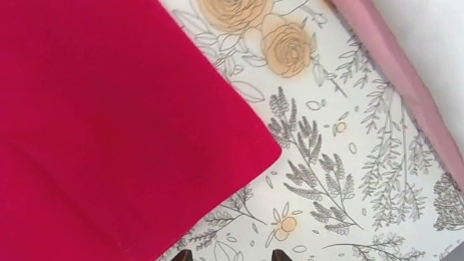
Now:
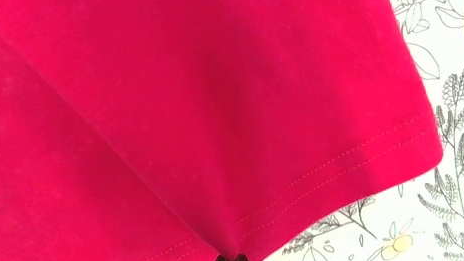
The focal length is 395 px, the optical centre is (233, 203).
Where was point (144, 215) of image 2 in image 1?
[80, 236]
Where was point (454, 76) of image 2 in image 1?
[274, 96]
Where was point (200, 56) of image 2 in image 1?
[92, 116]
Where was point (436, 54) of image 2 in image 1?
[255, 85]
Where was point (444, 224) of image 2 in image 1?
[314, 203]
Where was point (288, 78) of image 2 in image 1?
[155, 119]
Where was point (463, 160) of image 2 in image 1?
[307, 152]
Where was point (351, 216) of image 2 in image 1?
[239, 210]
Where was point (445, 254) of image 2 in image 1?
[326, 227]
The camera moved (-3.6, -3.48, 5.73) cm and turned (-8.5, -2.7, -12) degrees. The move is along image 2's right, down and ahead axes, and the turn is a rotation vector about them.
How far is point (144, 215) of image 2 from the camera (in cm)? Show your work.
In image 1: (80, 236)
Lens distortion: small
Without the rotation = (80, 236) rotated by (8.5, 2.7, 12) degrees = (103, 147)
Disparity in y = 147 − 215 = -68 px
Pixels from centre = 147 − 203 = -56 px
Depth = (focal length × move down − pixels from centre × move ahead) / disparity = (395 × (-3.48) − (-56) × 5.73) / (-68) = (-1374.6 − (-320.88)) / (-68) = -1053.72 / (-68) = 15.5 cm
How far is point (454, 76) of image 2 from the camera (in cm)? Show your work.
In image 1: (274, 96)
Lens distortion: small
Without the rotation = (274, 96) rotated by (8.5, 2.7, 12) degrees = (325, 43)
Disparity in x = 325 − 454 = -129 px
Pixels from centre = 325 − 233 = 92 px
Depth = (focal length × move right − pixels from centre × move ahead) / disparity = (395 × (-3.6) − 92 × 5.73) / (-129) = (-1422 − 527.16) / (-129) = -1949.16 / (-129) = 15.1 cm
